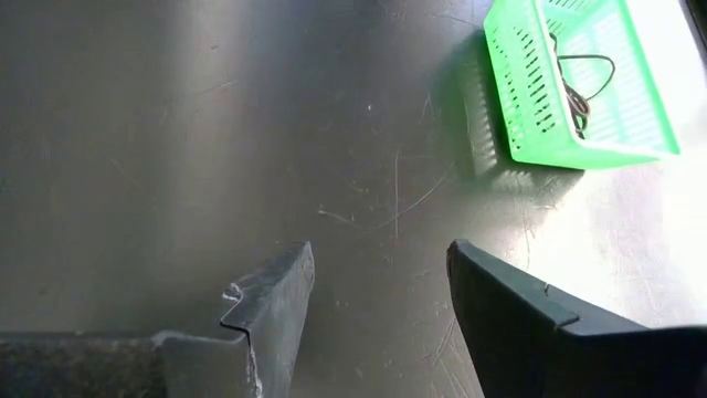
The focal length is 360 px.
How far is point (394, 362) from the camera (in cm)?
18.6
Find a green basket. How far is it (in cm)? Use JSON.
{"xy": [630, 136], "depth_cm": 27.0}
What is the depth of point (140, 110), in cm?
17.3
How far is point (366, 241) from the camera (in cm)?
19.9
